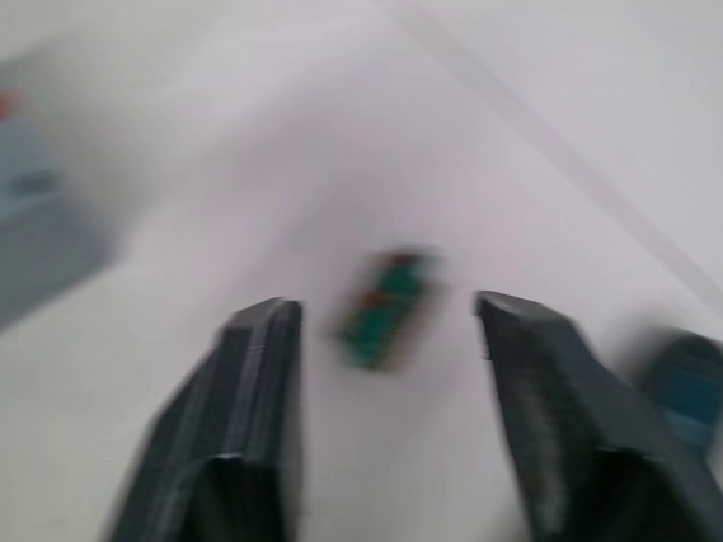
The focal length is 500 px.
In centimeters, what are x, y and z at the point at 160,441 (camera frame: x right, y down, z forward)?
(-2.5, 2.1, 6.0)

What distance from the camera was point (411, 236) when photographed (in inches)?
7.04

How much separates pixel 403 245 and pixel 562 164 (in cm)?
7.9

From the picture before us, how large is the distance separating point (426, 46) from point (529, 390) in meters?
0.18

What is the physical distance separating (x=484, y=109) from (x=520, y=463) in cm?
16.2

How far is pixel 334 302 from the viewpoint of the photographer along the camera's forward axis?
164 millimetres

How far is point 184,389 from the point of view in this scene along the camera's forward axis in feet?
0.22

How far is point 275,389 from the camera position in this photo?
6.6 cm

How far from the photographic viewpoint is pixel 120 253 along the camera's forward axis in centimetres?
16.3

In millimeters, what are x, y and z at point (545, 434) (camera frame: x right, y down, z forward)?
(26, 23, 70)

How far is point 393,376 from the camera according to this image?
0.486 ft

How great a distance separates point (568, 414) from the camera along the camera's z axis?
2.51 inches

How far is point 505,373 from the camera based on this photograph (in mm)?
86

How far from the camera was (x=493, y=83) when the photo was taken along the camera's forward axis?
0.21 meters

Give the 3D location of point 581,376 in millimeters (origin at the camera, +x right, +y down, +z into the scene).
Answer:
(29, 14, 66)

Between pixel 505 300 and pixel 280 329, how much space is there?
43mm

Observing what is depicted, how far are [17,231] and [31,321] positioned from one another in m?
0.04

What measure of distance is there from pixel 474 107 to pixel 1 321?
18.6cm
